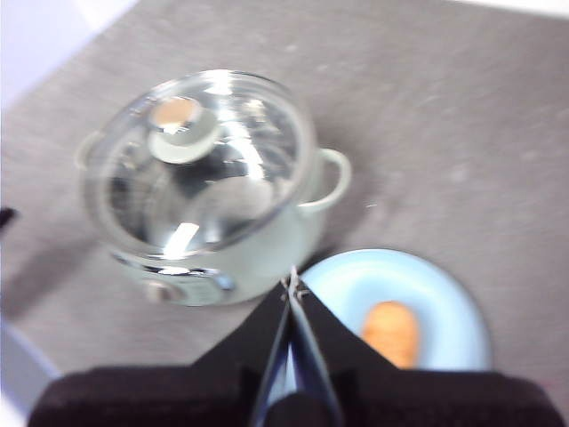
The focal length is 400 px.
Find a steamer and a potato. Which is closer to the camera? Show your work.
Steamer: pixel (209, 187), depth ≈ 53.3 cm
Potato: pixel (393, 332), depth ≈ 35.6 cm
Depths: 35.6 < 53.3
Answer: potato
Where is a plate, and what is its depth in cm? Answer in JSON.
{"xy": [444, 307], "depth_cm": 40.7}
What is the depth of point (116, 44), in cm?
79.8
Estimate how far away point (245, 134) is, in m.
0.489
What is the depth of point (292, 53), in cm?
68.4
